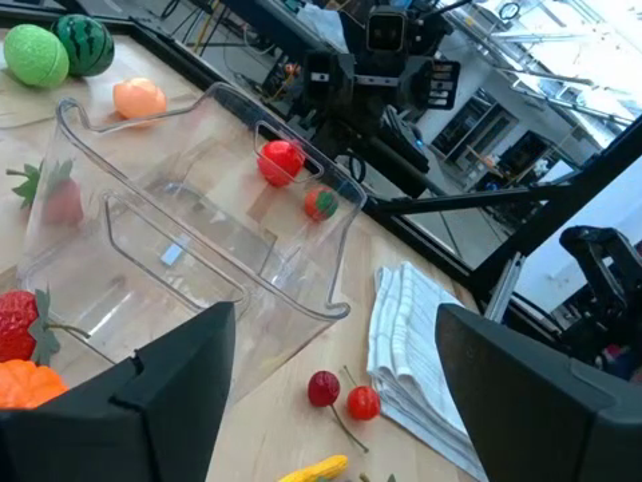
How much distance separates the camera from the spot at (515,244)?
The spot at (515,244) sits about 74 centimetres away.

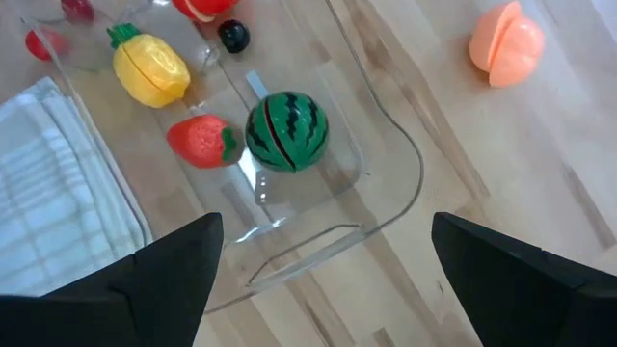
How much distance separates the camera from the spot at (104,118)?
The spot at (104,118) sits about 27 centimetres away.

